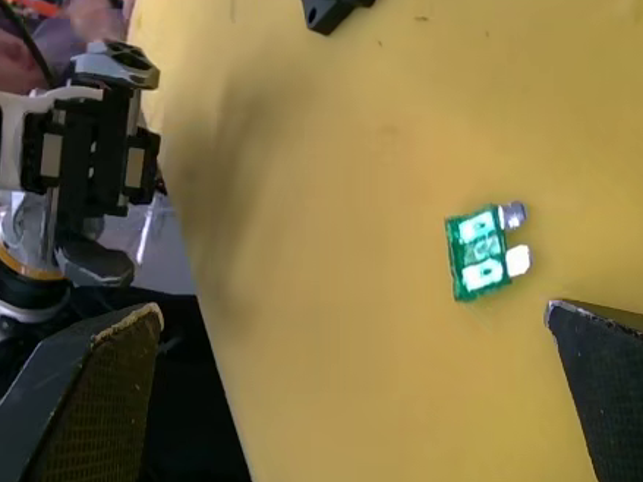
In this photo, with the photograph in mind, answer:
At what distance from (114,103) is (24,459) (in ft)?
0.778

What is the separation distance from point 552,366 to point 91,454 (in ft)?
0.267

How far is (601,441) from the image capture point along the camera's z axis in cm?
8.4

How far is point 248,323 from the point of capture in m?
0.228

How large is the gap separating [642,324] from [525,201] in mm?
43

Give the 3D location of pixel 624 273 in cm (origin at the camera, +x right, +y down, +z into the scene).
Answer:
(5.2, 0.6, 9.8)

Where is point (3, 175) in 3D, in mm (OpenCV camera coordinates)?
(-140, -29, 247)

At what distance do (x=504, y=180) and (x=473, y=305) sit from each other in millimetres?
28

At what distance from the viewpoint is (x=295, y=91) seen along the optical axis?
0.230 meters

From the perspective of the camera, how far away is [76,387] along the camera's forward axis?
0.065 m

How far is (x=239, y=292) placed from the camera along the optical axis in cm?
24.2

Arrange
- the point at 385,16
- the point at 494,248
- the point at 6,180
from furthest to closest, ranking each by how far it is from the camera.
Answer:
the point at 6,180, the point at 385,16, the point at 494,248

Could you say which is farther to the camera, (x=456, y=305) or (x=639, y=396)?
(x=456, y=305)

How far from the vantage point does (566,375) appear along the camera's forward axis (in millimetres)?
104

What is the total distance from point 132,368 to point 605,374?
0.071 meters

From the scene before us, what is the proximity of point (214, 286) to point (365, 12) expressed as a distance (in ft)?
0.449

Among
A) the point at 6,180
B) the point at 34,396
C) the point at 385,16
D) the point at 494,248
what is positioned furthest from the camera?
the point at 6,180

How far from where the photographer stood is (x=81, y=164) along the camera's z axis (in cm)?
26.1

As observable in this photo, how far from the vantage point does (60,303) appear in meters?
0.398

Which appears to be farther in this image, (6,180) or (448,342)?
(6,180)

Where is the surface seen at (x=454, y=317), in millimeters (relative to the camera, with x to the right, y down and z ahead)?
(31, 18, 131)

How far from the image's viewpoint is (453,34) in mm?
153

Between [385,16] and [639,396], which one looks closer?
[639,396]
